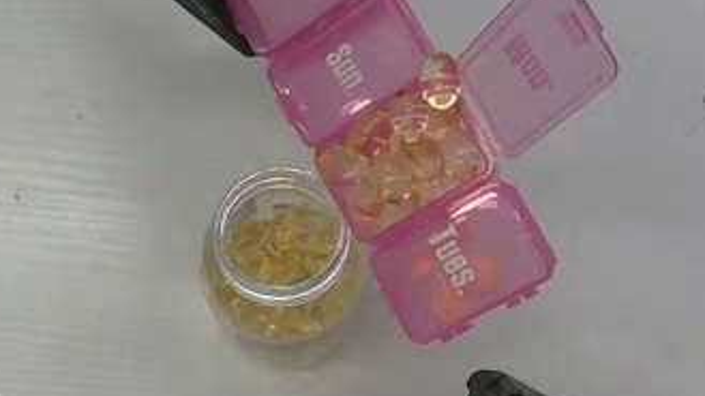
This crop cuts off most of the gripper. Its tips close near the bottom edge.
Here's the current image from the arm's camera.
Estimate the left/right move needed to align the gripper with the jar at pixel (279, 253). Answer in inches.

Should be 0.5 in right.

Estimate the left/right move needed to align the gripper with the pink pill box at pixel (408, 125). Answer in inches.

Should be 1.7 in right.

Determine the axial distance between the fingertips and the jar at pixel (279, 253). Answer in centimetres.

7.2 cm forward.

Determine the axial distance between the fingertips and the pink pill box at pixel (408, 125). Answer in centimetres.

Still 7.7 cm.

